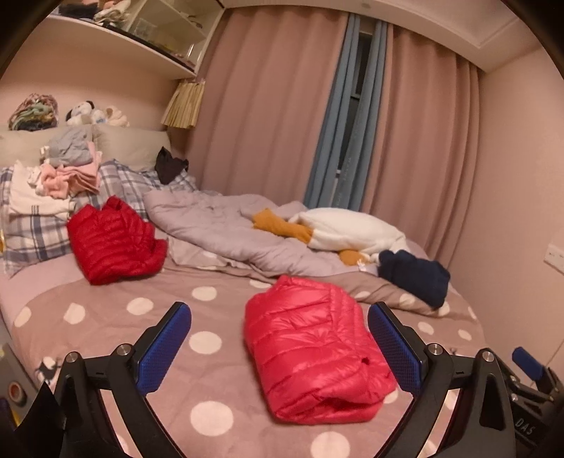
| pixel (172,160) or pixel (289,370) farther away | Pixel (172,160). |
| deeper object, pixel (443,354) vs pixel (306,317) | Pixel (306,317). |
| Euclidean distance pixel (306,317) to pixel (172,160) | 1301 millimetres. |
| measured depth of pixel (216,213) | 1051 millimetres. |
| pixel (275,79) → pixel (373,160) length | 906 millimetres. |
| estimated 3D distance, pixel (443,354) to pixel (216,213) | 1079 millimetres. |
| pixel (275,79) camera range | 1259 millimetres. |
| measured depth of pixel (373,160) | 1272 millimetres. |
